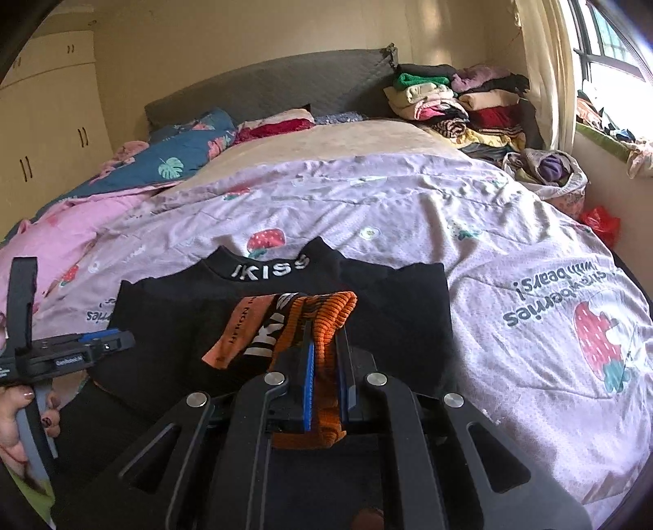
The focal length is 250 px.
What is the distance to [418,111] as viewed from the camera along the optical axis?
117.3cm

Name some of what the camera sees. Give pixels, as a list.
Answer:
- cream curtain (543, 69)

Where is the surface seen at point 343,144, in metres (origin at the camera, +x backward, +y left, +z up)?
(-0.875, -0.071, 0.471)

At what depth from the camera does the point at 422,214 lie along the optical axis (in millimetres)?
351

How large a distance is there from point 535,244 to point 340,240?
0.904ft

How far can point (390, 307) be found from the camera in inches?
8.14

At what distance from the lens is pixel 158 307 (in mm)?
248

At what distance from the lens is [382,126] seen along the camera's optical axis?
114.9 cm

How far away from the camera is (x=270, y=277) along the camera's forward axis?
10.60 inches

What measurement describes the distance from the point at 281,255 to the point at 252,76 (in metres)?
1.899

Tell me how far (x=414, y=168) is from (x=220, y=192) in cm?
44.3

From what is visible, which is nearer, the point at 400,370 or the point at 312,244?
the point at 400,370

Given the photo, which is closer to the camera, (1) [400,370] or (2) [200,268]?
(1) [400,370]

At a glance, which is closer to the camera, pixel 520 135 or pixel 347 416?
pixel 347 416

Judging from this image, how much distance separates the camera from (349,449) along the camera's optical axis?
127 mm

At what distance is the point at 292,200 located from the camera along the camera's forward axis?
17.95 inches

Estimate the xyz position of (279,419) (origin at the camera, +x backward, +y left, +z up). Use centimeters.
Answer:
(-6.0, 1.3, -4.3)

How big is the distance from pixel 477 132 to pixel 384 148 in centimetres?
87.6
